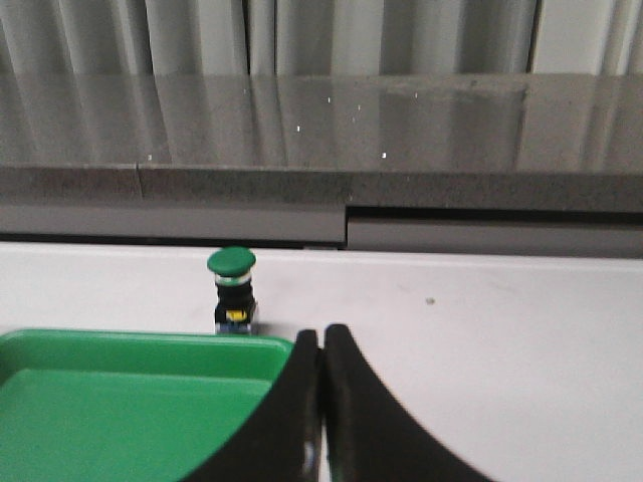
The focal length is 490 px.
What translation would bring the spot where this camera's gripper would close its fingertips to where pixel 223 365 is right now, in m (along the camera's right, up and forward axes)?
(-0.075, -0.071, 0.260)

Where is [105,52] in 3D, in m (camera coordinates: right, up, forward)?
(-0.456, 0.380, 1.072)

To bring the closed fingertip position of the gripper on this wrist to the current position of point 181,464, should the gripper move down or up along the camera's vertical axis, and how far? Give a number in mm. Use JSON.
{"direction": "down", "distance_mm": 114}

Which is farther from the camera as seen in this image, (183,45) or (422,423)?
(183,45)

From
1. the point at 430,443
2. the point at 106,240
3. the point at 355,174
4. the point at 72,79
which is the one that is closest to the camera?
the point at 430,443

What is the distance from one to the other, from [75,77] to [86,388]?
0.861 m

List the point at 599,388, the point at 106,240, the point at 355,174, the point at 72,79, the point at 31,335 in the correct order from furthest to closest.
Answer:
the point at 72,79 → the point at 106,240 → the point at 355,174 → the point at 31,335 → the point at 599,388

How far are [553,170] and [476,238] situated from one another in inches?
4.05

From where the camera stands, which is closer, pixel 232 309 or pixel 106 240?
pixel 232 309

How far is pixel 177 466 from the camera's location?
1.012 ft

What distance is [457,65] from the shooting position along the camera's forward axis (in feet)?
3.577

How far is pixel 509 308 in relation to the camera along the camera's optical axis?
455 millimetres

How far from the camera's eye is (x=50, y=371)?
391 mm

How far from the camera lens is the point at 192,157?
55.8 centimetres

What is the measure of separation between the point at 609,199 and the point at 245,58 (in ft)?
2.608

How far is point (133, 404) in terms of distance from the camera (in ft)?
1.171

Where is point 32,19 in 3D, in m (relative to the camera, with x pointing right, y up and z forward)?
(-0.587, 0.431, 1.025)

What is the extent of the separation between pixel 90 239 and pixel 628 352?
564 millimetres

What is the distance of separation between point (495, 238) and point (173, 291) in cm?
34.4

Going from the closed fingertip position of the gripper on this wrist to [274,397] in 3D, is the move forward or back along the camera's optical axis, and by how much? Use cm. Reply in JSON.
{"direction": "back", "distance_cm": 3.4}

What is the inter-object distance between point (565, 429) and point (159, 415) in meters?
0.275

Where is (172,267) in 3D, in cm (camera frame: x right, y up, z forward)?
(-15.8, -4.1, 53.6)

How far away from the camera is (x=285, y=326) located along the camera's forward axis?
0.436 metres

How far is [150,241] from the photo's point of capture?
594 millimetres

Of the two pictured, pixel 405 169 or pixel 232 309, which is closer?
pixel 232 309

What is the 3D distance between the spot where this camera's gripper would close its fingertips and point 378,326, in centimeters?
32.6

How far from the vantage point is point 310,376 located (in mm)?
89
